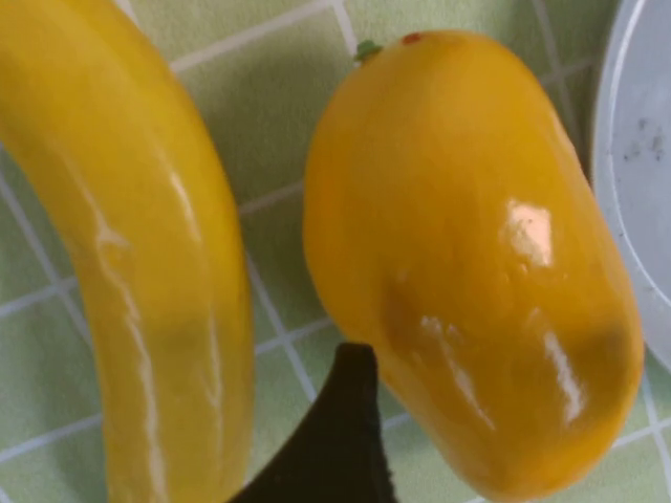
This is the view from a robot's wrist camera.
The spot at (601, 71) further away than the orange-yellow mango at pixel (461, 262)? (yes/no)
yes
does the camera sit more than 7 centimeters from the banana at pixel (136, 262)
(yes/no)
yes
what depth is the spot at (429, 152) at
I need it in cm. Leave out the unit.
11.6
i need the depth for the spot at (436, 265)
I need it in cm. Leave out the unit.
11.7
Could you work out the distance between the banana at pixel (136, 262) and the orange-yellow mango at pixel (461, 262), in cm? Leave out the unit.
6.5
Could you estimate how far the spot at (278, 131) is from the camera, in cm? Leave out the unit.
16.3
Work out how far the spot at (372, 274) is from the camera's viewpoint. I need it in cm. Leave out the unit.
12.5
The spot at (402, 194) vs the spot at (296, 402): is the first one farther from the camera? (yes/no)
no
